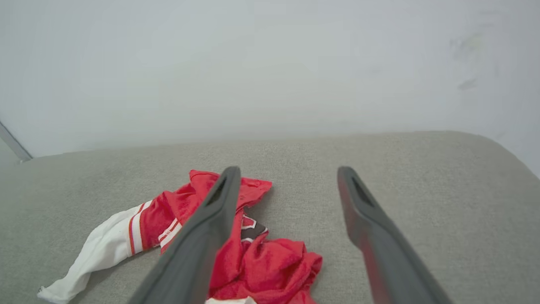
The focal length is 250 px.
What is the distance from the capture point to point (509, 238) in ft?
0.80

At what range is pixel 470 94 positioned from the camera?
1.748 ft

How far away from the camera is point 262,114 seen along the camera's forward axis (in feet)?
2.13

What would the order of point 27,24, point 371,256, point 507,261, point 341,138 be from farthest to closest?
point 27,24 → point 341,138 → point 507,261 → point 371,256

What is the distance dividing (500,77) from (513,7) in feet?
0.46

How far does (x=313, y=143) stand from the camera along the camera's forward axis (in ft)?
1.51

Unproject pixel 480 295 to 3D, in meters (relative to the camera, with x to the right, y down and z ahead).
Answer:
(0.198, 0.135, 0.205)

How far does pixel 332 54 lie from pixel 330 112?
13.8cm

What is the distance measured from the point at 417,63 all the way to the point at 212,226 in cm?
60.0

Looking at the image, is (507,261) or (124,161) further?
(124,161)

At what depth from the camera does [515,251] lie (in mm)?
230

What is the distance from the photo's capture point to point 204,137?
2.375ft

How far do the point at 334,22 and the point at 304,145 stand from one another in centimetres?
27.1

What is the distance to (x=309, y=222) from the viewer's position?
0.30 metres

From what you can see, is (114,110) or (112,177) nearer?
(112,177)

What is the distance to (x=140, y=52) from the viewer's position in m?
0.61

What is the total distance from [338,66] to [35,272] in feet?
2.06

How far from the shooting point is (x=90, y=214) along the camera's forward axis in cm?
38.5

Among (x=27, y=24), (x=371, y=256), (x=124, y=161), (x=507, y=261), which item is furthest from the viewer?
(x=27, y=24)

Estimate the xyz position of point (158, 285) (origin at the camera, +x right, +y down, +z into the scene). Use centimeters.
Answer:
(-2.8, 3.3, 6.0)

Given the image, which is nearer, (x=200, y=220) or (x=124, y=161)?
(x=200, y=220)

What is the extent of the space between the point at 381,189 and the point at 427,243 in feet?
0.30

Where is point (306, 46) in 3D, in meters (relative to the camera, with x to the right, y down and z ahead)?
(0.081, -0.234, 0.540)
